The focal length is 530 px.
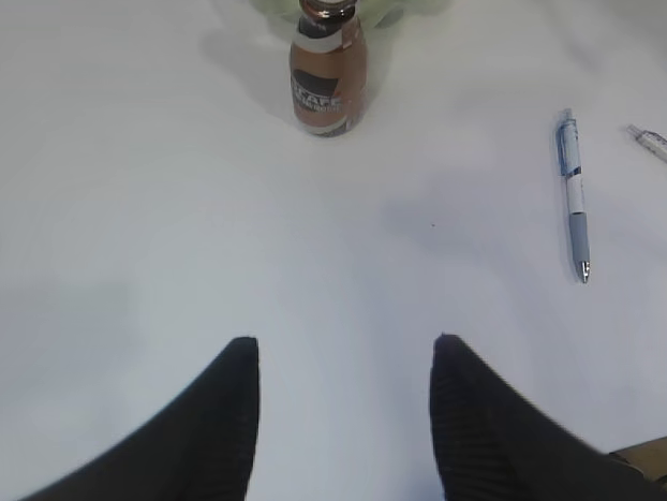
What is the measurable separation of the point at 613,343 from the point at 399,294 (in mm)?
165

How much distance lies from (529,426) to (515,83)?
0.433 metres

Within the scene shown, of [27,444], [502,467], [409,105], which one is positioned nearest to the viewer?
[502,467]

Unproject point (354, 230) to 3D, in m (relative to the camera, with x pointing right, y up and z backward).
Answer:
(0.017, 0.016, -0.420)

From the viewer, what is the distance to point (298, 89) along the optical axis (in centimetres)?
38.1

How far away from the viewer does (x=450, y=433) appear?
0.104m

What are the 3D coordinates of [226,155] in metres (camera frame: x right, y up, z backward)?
(-0.088, 0.079, -0.433)

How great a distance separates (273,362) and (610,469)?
13.19 inches

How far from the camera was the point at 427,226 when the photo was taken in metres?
0.422

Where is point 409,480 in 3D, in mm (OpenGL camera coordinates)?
(53, -160, -375)

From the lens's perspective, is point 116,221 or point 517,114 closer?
point 116,221

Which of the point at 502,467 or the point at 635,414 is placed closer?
the point at 502,467

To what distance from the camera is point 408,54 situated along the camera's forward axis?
1.519 feet

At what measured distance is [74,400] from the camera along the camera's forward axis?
1.255 ft

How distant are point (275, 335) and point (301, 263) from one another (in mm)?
58

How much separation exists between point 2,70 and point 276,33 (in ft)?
0.765

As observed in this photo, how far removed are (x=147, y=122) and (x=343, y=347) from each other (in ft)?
0.803

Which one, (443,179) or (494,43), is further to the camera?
(494,43)

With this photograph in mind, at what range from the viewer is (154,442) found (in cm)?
7.7

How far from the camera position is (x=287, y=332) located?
1.307 feet

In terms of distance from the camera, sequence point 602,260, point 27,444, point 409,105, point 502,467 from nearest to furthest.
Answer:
point 502,467, point 27,444, point 602,260, point 409,105

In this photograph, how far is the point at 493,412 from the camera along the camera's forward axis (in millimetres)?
86

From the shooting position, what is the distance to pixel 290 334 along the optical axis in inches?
15.67
